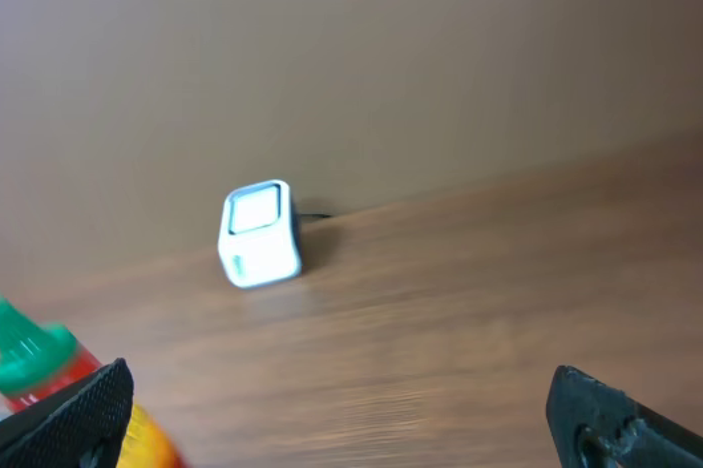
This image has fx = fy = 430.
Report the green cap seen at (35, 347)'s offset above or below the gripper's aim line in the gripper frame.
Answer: 0.074 meters down
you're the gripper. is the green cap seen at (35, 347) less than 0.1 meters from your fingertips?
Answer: nope
